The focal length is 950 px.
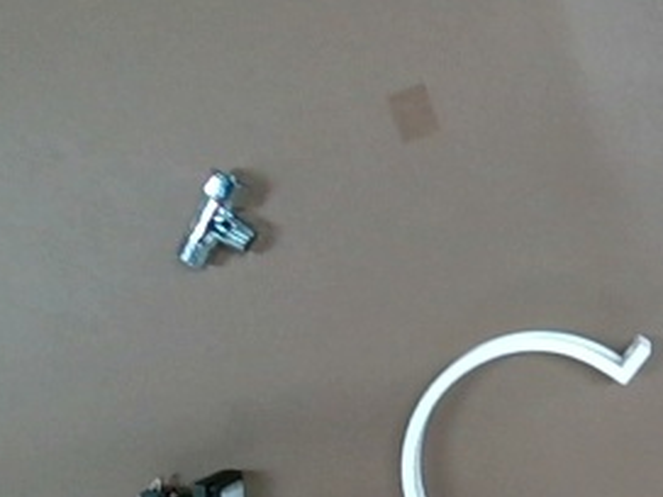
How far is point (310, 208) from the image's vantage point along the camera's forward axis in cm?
57.8

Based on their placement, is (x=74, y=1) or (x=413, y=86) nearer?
(x=413, y=86)

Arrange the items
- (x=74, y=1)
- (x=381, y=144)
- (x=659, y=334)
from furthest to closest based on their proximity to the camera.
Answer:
(x=74, y=1), (x=381, y=144), (x=659, y=334)

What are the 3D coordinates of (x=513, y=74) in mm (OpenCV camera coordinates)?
(105, -101, 547)

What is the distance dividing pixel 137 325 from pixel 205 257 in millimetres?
64

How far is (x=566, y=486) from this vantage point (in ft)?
1.797

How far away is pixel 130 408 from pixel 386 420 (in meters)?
0.159

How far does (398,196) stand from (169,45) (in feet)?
0.532

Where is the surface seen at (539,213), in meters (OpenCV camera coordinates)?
(0.122, -0.021, 0.546)

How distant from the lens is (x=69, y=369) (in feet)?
2.026

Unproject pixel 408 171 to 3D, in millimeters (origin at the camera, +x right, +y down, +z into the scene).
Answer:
(46, -45, 563)

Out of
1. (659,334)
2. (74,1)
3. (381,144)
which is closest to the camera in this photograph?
(659,334)

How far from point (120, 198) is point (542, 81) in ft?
0.860

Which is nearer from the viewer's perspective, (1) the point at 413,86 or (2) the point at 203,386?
(1) the point at 413,86

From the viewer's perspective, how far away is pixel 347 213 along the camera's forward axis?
1.879ft

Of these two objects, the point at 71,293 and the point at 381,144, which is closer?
the point at 381,144

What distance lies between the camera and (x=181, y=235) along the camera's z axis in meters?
0.597

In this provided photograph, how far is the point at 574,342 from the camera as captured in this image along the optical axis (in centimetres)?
53.5

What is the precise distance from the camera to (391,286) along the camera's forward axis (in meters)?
0.568

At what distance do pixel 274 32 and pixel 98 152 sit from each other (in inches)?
5.06

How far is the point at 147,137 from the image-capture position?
1.967ft

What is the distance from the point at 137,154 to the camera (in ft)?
1.973

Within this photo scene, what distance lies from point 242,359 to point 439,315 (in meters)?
0.124
